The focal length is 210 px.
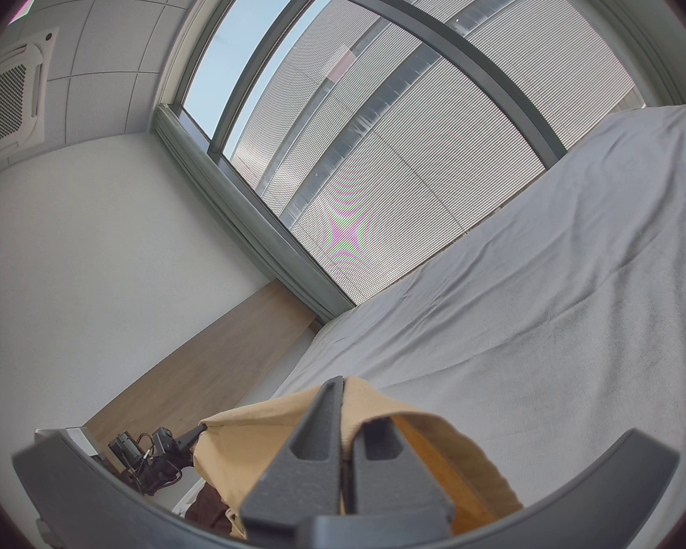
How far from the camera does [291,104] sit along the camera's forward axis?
1.013 metres

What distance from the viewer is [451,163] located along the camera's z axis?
0.847 metres

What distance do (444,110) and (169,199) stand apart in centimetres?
185.1

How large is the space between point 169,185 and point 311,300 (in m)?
1.463

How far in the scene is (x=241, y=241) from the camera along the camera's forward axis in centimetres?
139.1

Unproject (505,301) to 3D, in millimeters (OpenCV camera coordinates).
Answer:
(313, 54, 338)

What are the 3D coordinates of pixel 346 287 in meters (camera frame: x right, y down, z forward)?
(0.025, 0.083, 1.369)

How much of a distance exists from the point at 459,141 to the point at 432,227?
441 mm

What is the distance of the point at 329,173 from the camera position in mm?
1113

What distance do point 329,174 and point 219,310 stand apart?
1016mm

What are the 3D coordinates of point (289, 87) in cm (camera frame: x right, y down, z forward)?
(-32.7, -112.5, 97.1)

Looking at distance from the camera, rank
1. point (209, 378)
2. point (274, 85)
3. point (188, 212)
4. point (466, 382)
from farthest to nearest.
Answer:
point (188, 212)
point (274, 85)
point (209, 378)
point (466, 382)

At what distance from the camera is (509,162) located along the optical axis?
72.7cm

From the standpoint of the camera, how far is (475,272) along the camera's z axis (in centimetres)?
51.8

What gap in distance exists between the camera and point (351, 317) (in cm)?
111.1

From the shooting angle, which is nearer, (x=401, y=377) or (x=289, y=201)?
(x=401, y=377)

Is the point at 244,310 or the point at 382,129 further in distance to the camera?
the point at 244,310

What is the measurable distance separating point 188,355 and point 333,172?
47.92 inches

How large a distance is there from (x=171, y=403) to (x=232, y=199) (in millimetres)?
1215

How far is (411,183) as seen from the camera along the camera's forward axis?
0.959 meters

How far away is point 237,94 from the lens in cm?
106.1

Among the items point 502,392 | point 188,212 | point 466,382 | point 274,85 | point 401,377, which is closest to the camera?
point 502,392
